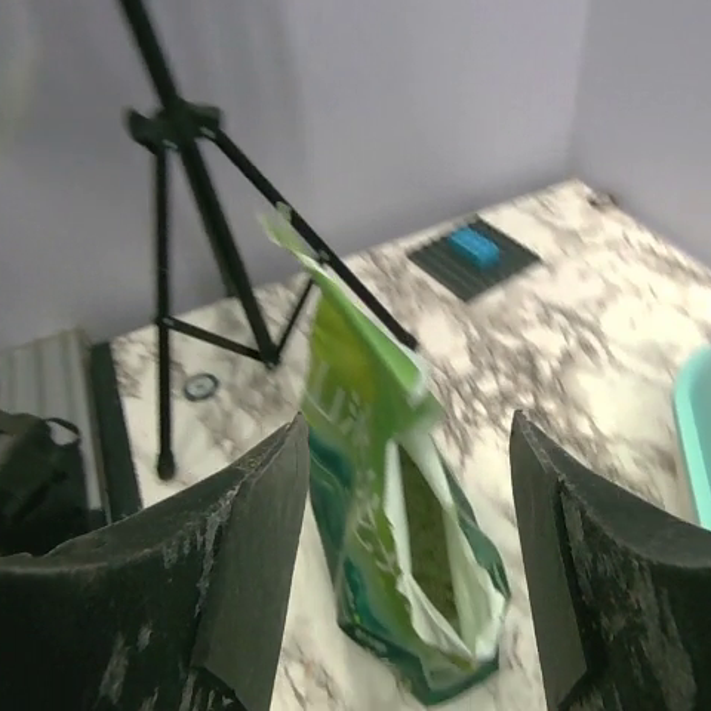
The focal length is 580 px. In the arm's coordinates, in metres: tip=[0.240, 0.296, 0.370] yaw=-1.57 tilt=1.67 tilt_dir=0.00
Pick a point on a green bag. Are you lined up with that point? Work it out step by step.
Green bag: at (425, 622)
Where the gripper would land if it went straight down: (426, 642)
Gap right in the image ≈ 0.000 m
Gap up in the image ≈ 0.007 m
Image right, in the arm's axes = (cos(yaw), sin(yaw)) = (cos(-1.57), sin(-1.57)) = (0.001, -1.000)
Image up, in the arm's axes = (-sin(yaw), cos(yaw)) = (1.000, 0.001)
Move = gap right × image right + gap up × image up = 0.000 × (0.001, -1.000) + 0.007 × (1.000, 0.001) = (0.007, 0.000) m
New position = tip + move = (0.240, 0.296) + (0.007, 0.000) = (0.247, 0.296) m
Distance to move = √(0.007² + 0.000²) = 0.007 m
Lined up (within 0.02 m)? 0.007 < 0.02, so yes
